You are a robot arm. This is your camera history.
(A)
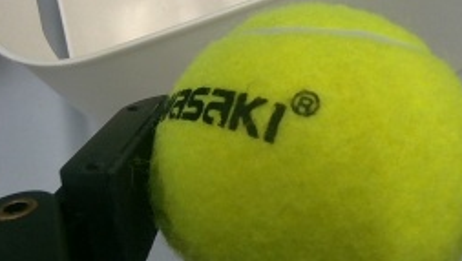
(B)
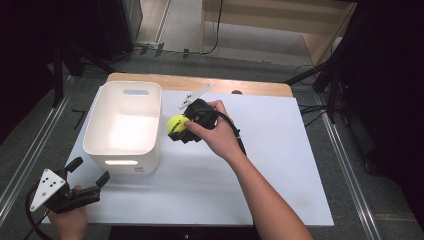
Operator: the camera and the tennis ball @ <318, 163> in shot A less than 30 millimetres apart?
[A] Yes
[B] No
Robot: [B] No
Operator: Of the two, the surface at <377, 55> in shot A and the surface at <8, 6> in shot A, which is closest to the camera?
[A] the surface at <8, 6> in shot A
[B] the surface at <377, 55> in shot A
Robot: [B] the surface at <377, 55> in shot A
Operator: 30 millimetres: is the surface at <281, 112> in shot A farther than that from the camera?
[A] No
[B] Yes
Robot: [B] Yes
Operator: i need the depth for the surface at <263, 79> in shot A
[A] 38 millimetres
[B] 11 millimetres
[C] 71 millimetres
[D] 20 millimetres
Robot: [C] 71 millimetres
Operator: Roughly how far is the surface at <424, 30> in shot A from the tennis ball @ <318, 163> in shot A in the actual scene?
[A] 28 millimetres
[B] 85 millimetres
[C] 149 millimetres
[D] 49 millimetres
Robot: [C] 149 millimetres
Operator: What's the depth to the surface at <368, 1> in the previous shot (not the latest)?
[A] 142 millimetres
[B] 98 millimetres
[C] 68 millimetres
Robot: [A] 142 millimetres
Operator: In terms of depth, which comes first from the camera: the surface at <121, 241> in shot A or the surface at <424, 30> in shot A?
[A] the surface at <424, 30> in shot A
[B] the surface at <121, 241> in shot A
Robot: [B] the surface at <121, 241> in shot A
